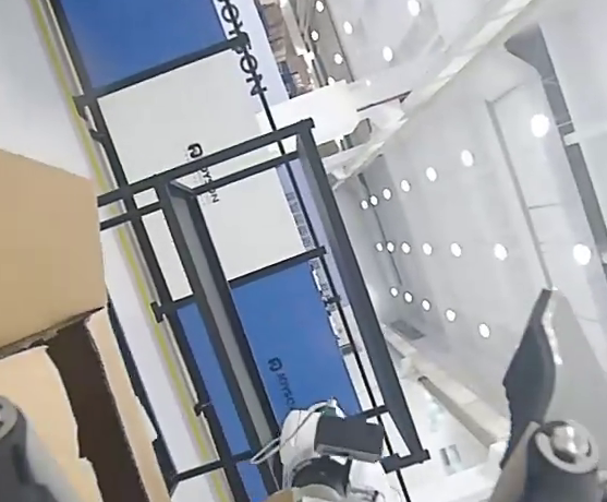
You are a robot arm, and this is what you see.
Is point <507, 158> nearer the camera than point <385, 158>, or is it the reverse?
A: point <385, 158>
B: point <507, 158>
B
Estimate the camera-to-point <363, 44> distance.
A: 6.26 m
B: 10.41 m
A
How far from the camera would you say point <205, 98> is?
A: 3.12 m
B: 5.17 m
A
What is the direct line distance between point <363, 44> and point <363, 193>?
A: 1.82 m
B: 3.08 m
A
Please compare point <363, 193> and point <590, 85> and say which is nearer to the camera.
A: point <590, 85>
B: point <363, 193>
A
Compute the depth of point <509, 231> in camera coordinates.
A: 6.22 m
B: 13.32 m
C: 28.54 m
A
